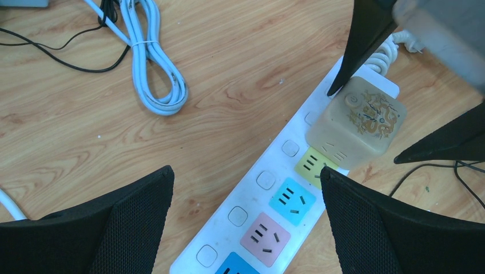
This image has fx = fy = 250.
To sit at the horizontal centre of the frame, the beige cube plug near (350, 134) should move left.
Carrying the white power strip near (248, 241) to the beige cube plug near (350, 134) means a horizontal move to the right in the frame.
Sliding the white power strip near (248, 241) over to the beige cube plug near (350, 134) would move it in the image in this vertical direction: up.
